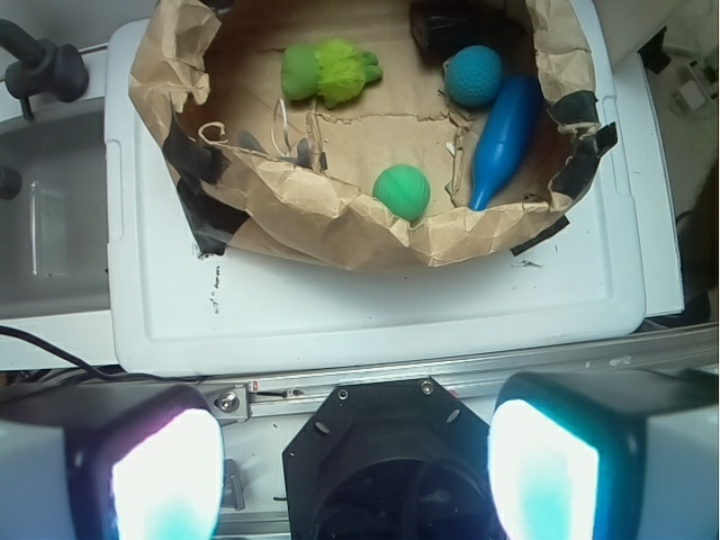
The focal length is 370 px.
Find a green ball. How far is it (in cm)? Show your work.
Location: (403, 190)
Opposite edges: (384, 171), (424, 209)
Span in the image = sqrt((424 - 384)**2 + (209 - 171)**2) = 55 px
Actual span ~ 4.1 cm
Depth = focal length * actual span / span in the image = 370 * 4.1 / 55 = 27.6 cm
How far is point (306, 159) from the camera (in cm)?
28.6
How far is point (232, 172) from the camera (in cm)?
18.4
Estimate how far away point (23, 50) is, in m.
0.24
